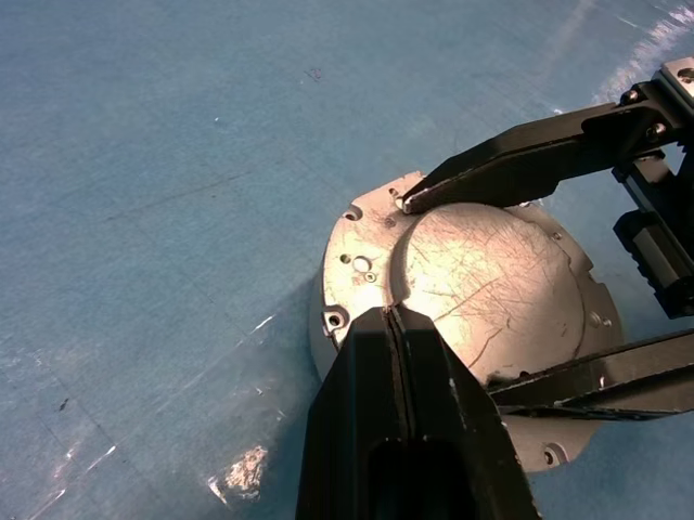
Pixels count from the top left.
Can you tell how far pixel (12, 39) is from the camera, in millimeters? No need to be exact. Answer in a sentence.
Pixel (12, 39) is at a depth of 189 millimeters.

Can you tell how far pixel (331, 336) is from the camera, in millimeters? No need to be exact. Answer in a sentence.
Pixel (331, 336) is at a depth of 111 millimeters.

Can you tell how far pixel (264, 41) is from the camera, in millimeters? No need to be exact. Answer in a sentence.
Pixel (264, 41) is at a depth of 234 millimeters.

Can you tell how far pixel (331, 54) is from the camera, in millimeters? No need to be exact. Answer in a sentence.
Pixel (331, 54) is at a depth of 243 millimeters.

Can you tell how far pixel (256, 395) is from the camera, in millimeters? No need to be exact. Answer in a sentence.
Pixel (256, 395) is at a depth of 134 millimeters.

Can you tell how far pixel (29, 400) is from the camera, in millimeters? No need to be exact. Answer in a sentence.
Pixel (29, 400) is at a depth of 118 millimeters.

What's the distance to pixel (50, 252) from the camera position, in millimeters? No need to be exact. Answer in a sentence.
As far as I can tell, pixel (50, 252) is 142 millimeters from the camera.

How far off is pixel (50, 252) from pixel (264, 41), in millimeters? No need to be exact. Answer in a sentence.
Measured point to point, pixel (264, 41) and pixel (50, 252) are 160 millimeters apart.

